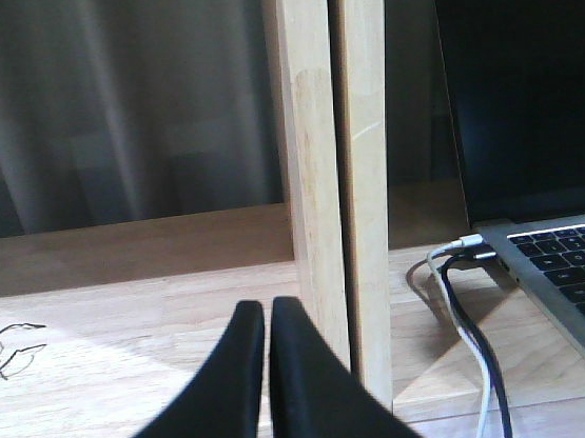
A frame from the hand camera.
Operator: Compared with pixel <287, 100>, is pixel <187, 435> closer to the camera? Write 1 for yes and 0 for no.
Robot: 1
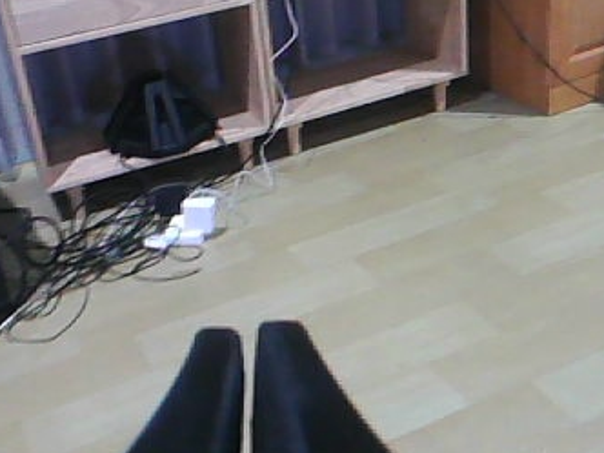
Operator: Compared with pixel <268, 271>, is pixel <477, 120> closer to the camera? Write 1 for yes and 0 for no.
Robot: 0
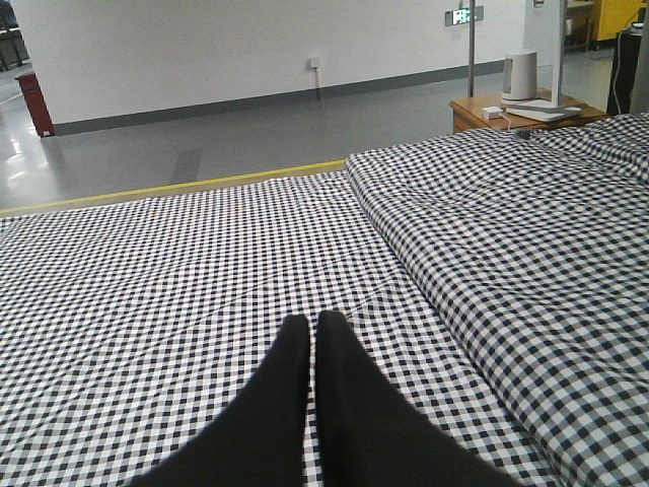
Operator: Compared with pixel <368, 286>, is pixel <209, 426> closer to the camera? Write 1 for yes and 0 for no.
Robot: 1
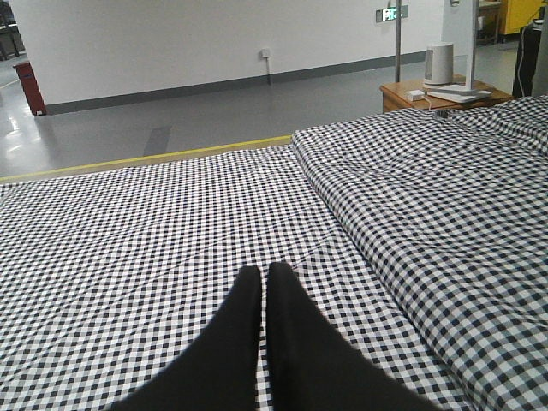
Operator: Compared with pixel <253, 288>, is pixel <112, 181> closer to the camera? Write 1 for yes and 0 for no.
Robot: 0
